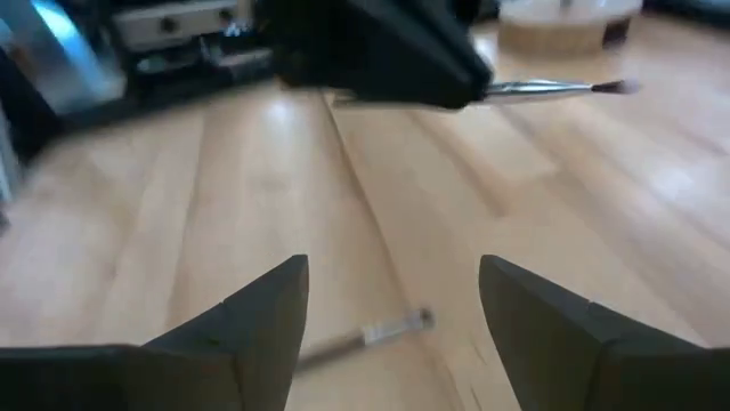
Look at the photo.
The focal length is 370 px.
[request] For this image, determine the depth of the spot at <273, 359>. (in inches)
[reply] approx. 3 in
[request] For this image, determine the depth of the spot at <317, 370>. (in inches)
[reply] approx. 7 in
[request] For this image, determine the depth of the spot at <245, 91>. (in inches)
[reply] approx. 19 in
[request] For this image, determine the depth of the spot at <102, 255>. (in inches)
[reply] approx. 11 in
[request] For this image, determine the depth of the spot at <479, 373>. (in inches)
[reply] approx. 7 in
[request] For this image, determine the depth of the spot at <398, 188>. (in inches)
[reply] approx. 11 in
